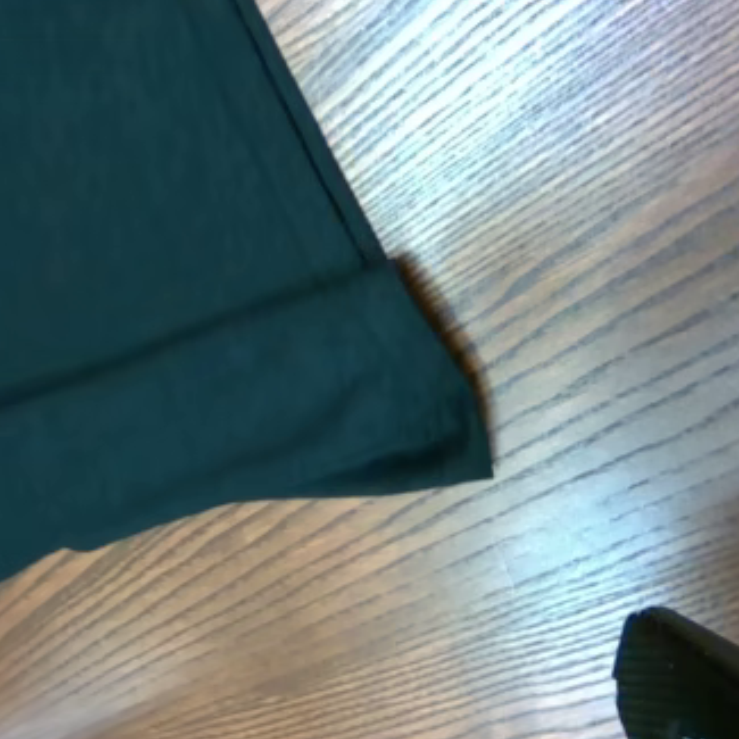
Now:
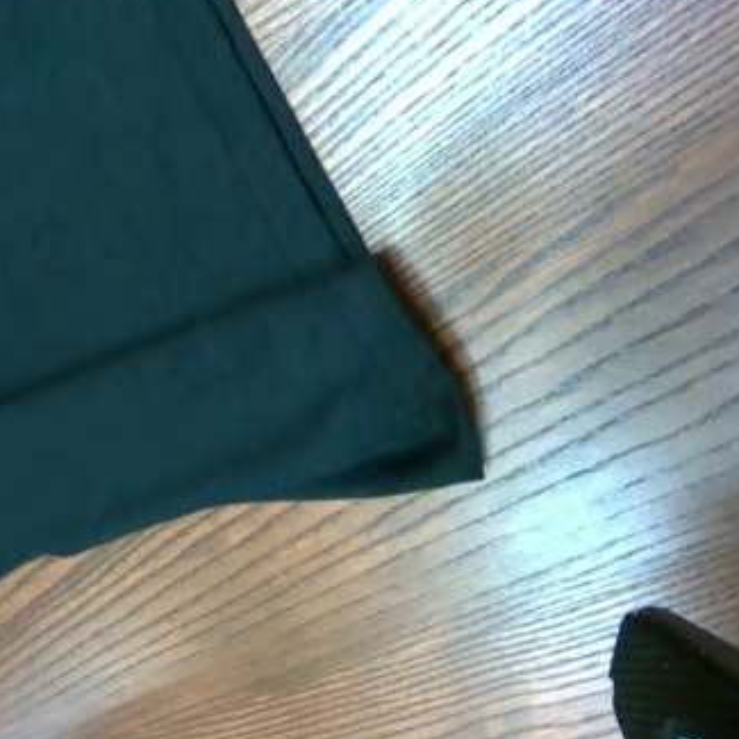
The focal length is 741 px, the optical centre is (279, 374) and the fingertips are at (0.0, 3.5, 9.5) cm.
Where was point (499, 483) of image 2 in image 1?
[507, 483]
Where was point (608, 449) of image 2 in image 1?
[613, 450]
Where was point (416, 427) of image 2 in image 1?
[428, 426]
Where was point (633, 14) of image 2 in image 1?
[636, 37]
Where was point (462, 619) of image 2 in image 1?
[471, 620]
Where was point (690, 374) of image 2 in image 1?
[692, 377]
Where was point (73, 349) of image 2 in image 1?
[100, 348]
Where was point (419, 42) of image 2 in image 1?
[437, 61]
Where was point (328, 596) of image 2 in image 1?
[339, 596]
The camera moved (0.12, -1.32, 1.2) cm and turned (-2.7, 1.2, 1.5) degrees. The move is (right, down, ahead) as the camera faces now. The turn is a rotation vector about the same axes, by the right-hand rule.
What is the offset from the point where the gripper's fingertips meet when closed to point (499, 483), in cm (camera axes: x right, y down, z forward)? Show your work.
In image 1: (507, 483)
Lens distortion: small
With the camera's turn undone = (507, 483) rotated by (2.7, -1.2, -1.5) degrees = (491, 441)
Shift in y = 441 - 483 = -42 px
Pixels from centre = 441 - 374 = 67 px
Depth = (focal length * move down - pixels from centre * move ahead) / shift = (741 * (-1.32) - 67 * 1.2) / (-42) = (-978.12 - 80.4) / (-42) = -1058.52 / (-42) = 25.2 cm
Right of the camera = (x - centre x) * depth / focal length = (499 - 279) * 25.2 / 741 = 7.5 cm
Down from the camera = (y - centre y) * depth / focal length = (483 - 374) * 25.2 / 741 = 3.7 cm
Offset = (right, down, depth) - fingertips = (7.5, 3.7, 25.2) - (0.0, 3.5, 9.5) = (7.5, 0.2, 15.7) cm
Between the fingers? no
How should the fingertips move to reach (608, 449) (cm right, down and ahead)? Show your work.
In image 1: (613, 450)
Lens distortion: small
With the camera's turn undone = (613, 450) rotated by (2.7, -1.2, -1.5) degrees = (595, 406)
Shift in y = 406 - 449 = -43 px
Pixels from centre = 406 - 374 = 32 px
Depth = (focal length * move down - pixels from centre * move ahead) / shift = (741 * (-1.32) - 32 * 1.2) / (-43) = (-978.12 - 38.4) / (-43) = -1016.52 / (-43) = 23.6 cm
Right of the camera = (x - centre x) * depth / focal length = (608 - 279) * 23.6 / 741 = 10.5 cm
Down from the camera = (y - centre y) * depth / focal length = (449 - 374) * 23.6 / 741 = 2.4 cm
Offset = (right, down, depth) - fingertips = (10.5, 2.4, 23.6) - (0.0, 3.5, 9.5) = (10.5, -1.1, 14.1) cm
Between the fingers? no
